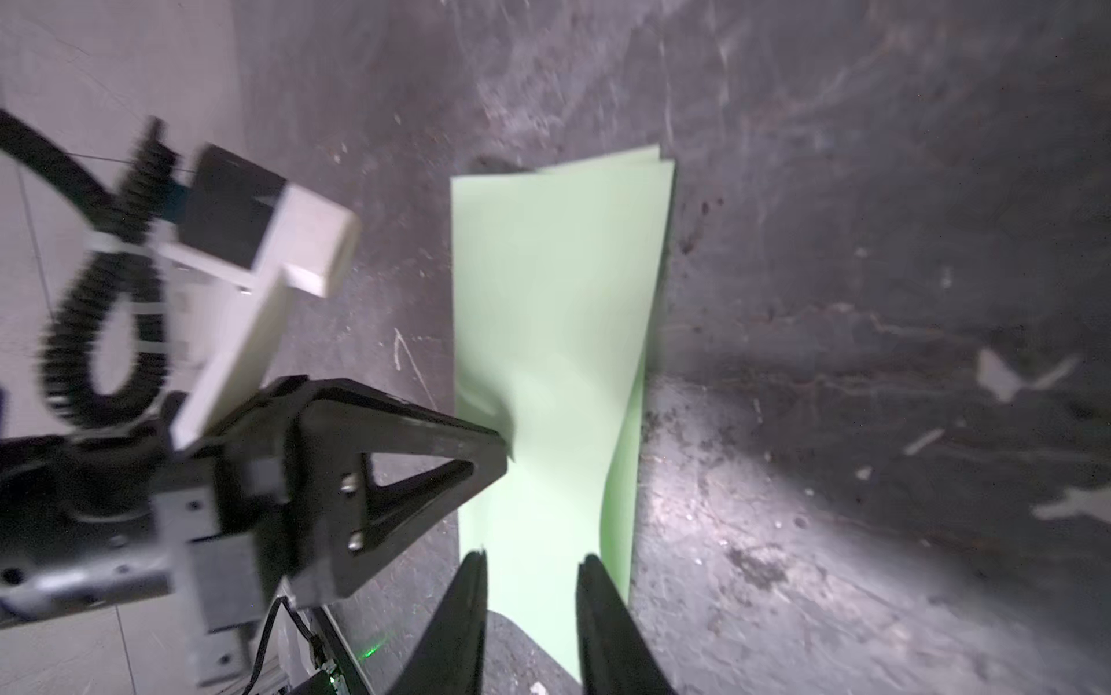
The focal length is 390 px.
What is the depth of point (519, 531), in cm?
18.2
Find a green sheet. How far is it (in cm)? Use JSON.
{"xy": [557, 235], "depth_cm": 14.4}
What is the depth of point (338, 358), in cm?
31.7
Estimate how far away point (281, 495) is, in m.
0.119
